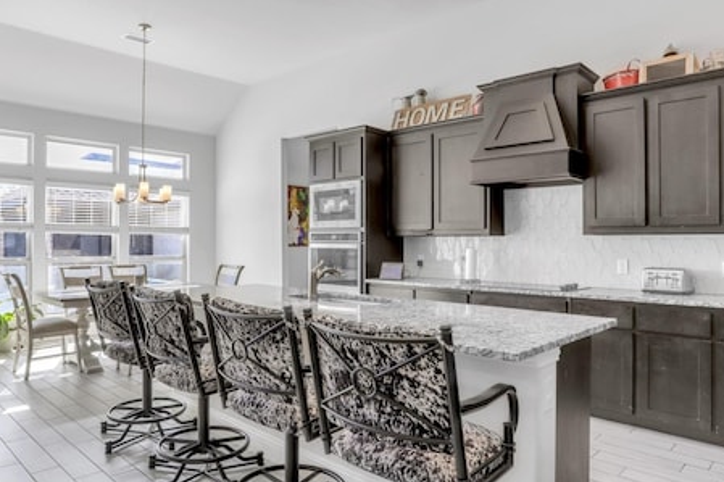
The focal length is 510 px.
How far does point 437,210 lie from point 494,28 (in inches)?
71.1

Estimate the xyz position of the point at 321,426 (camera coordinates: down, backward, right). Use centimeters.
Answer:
(64, -178, -14)

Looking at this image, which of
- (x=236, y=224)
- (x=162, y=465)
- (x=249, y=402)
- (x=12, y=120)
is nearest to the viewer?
(x=249, y=402)

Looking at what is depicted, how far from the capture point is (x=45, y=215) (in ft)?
21.2

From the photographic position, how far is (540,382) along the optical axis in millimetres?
1950

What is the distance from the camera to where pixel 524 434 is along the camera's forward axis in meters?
1.96

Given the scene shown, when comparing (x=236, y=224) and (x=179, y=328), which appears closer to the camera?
(x=179, y=328)

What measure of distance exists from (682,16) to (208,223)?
6579mm

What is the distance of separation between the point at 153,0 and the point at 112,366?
3632mm

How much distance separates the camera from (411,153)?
5.35 meters

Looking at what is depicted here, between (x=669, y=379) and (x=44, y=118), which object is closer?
(x=669, y=379)

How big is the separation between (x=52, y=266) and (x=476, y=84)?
573cm

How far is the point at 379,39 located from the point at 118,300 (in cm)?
425

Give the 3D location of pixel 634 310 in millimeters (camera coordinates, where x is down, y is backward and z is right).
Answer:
(476, -3702, 1861)

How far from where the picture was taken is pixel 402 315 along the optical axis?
97.1 inches

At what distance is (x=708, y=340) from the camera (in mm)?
3414

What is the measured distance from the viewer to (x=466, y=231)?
16.1 feet

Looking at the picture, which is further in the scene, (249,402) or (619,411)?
(619,411)

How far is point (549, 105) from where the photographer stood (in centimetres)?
418

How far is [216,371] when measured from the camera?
2.25 metres

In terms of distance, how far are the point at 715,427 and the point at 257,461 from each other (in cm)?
284

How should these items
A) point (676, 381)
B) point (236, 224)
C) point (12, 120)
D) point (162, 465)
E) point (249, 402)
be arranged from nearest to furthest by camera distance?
point (249, 402), point (162, 465), point (676, 381), point (12, 120), point (236, 224)

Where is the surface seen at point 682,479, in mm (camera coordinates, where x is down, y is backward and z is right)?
(1297, -2956, 1733)
